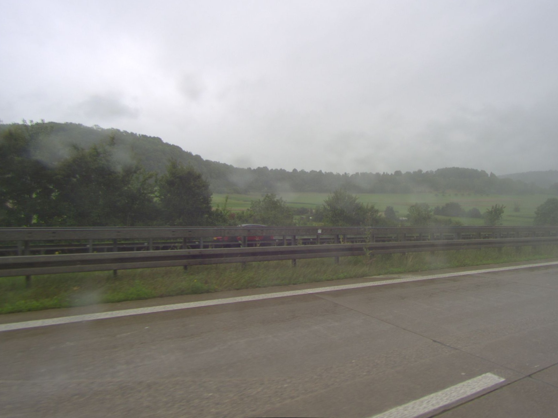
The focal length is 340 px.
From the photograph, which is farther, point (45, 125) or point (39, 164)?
point (45, 125)

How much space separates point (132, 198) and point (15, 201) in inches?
311

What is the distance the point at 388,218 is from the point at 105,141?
33.7 meters

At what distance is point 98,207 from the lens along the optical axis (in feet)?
92.7

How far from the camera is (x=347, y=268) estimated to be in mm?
8493

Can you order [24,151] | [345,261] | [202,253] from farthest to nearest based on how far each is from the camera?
[24,151] → [345,261] → [202,253]

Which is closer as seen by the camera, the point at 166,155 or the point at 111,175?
the point at 111,175

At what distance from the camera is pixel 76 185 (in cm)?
2748

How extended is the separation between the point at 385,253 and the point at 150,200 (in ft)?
81.0

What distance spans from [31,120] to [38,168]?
12.1 feet

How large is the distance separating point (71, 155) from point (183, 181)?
29.1 ft

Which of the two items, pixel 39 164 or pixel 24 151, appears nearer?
pixel 39 164

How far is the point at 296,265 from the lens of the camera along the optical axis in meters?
8.28

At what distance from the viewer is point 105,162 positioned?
90.0 feet

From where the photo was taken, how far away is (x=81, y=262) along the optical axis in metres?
6.07

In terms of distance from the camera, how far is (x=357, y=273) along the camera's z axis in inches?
330

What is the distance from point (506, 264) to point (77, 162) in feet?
94.9

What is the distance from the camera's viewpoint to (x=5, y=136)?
79.9 ft

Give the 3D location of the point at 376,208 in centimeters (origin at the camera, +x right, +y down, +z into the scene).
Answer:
(1205, -5, 4201)

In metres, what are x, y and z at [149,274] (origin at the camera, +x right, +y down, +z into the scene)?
(-2.59, 1.26, 6.94)

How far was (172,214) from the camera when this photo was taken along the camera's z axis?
31.5m

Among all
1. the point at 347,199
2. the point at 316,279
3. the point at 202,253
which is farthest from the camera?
the point at 347,199

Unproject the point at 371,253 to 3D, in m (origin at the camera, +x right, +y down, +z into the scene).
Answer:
(2.59, 1.20, 9.46)
